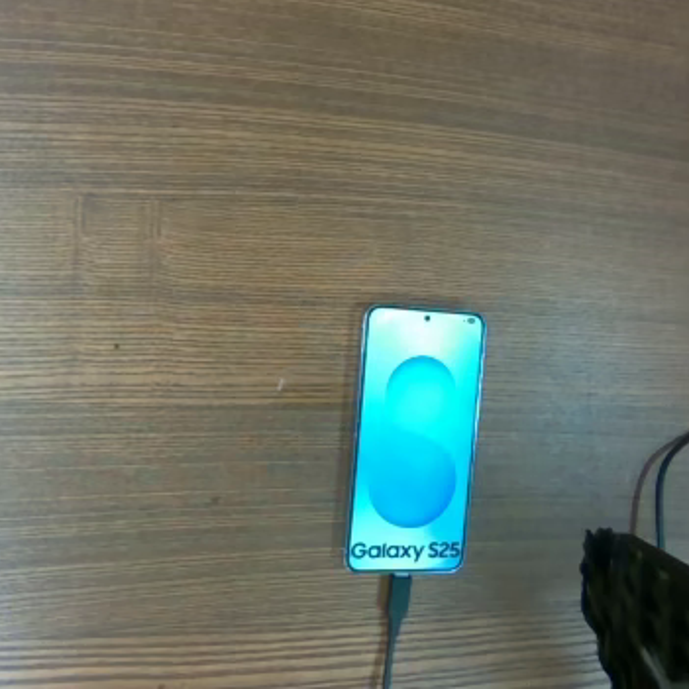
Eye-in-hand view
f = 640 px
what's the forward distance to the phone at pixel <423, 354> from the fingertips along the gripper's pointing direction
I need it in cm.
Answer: 23.7 cm.
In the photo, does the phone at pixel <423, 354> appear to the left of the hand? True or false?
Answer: False.
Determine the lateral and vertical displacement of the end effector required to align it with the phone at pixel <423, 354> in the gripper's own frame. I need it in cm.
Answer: 6.7 cm right / 8.8 cm down.
